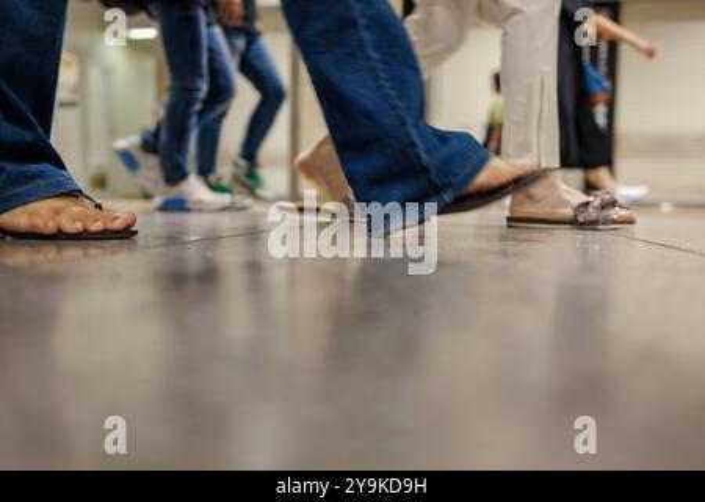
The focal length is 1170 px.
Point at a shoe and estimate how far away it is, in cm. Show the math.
Location: (578, 215)
Endpoints: (506, 220), (632, 212)
Size in the image = sqrt((632 - 506)^2 + (220 - 212)^2) = 126 px
Actual size: about 24.6 cm
Depth = focal length * actual size / size in the image = 1170 * 24.6 / 126 = 228.4 cm
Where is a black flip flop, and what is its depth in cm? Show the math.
Location: (494, 193)
Endpoints: (441, 214), (555, 170)
Size in the image = sqrt((555 - 441)^2 + (214 - 170)^2) = 122 px
Actual size: about 18.5 cm
Depth = focal length * actual size / size in the image = 1170 * 18.5 / 122 = 177.4 cm
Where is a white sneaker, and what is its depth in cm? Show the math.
Location: (191, 196)
Endpoints: (157, 196), (231, 198)
Size in the image = sqrt((231 - 157)^2 + (198 - 196)^2) = 74 px
Actual size: about 20.0 cm
Depth = focal length * actual size / size in the image = 1170 * 20.0 / 74 = 316.2 cm
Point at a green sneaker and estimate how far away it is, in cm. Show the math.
Location: (251, 179)
Endpoints: (234, 160), (270, 201)
Size in the image = sqrt((270 - 234)^2 + (201 - 160)^2) = 55 px
Actual size: about 18.8 cm
Depth = focal length * actual size / size in the image = 1170 * 18.8 / 55 = 399.9 cm
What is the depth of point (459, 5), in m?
2.46
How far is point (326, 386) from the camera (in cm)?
118.1
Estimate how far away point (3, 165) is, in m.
1.82
